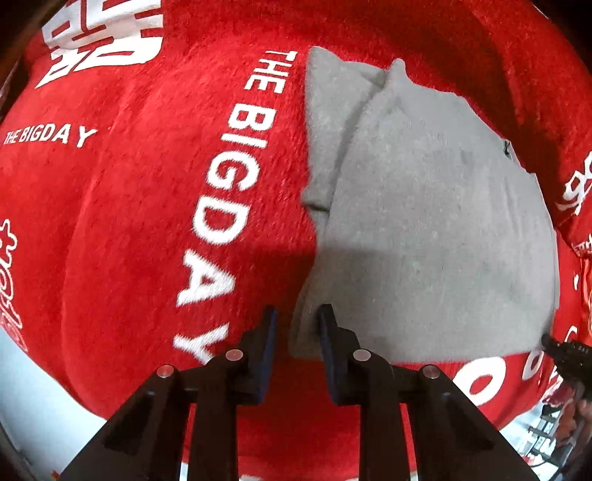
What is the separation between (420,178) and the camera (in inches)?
5.77

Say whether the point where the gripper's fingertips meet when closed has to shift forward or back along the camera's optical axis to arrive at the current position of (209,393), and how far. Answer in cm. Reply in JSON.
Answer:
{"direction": "back", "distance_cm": 7.4}

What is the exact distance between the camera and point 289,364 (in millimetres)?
128

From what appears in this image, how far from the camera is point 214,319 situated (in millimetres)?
127

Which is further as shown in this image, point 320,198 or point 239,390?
point 320,198

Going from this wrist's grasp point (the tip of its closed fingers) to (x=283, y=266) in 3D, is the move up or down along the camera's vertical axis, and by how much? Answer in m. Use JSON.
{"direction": "up", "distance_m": 0.025}

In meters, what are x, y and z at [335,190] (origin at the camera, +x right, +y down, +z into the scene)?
(0.024, -0.038, 0.137)

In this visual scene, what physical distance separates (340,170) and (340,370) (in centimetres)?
11.5

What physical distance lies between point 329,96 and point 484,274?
19.2 centimetres

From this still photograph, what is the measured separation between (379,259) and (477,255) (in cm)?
9.5

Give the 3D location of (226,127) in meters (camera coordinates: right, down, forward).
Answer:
(-0.053, -0.093, 0.149)

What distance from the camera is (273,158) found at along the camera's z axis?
14.8 cm

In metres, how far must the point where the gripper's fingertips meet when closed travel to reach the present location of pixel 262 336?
0.04

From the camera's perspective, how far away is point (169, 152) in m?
0.14

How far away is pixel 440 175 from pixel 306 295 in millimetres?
140

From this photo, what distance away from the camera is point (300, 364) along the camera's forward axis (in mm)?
129

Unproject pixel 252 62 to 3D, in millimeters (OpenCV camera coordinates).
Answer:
(-45, -188, 168)

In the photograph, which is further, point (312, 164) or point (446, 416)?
point (312, 164)

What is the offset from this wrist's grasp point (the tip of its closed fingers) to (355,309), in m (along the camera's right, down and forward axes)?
(0.035, 0.000, 0.001)

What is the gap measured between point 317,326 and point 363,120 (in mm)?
148

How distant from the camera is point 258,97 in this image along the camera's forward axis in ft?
0.52

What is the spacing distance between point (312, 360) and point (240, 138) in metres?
0.16

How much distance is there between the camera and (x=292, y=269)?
0.14 metres

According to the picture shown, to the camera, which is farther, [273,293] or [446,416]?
[273,293]

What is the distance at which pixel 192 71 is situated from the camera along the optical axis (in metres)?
0.17
